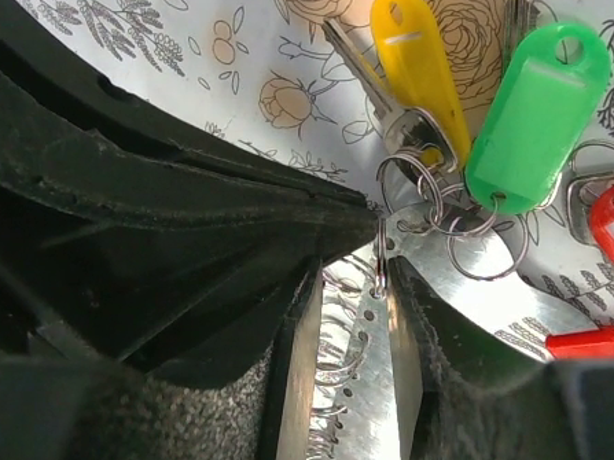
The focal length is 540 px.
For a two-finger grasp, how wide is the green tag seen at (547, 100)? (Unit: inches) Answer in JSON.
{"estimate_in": 0.8}

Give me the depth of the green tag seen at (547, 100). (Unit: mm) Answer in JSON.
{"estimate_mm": 124}

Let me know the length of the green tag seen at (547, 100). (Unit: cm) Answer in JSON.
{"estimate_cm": 4.9}

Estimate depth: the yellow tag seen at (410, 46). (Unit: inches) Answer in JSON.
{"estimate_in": 5.2}

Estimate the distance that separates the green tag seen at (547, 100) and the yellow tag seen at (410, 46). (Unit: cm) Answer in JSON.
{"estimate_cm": 3.5}

